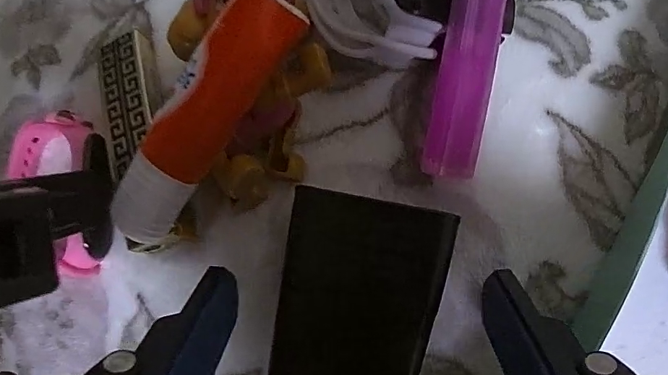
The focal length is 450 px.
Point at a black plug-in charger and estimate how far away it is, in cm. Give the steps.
Location: (366, 264)
Edge pixels: (281, 283), (436, 312)
Apparent span = √((436 − 281)² + (312 − 283)²) = 158 px
Actual span ≈ 3.8 cm
Depth = focal length × actual span / apparent span = 450 × 3.8 / 158 = 10.8 cm
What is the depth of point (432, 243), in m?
0.101
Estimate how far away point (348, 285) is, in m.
0.102
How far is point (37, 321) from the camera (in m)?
0.134
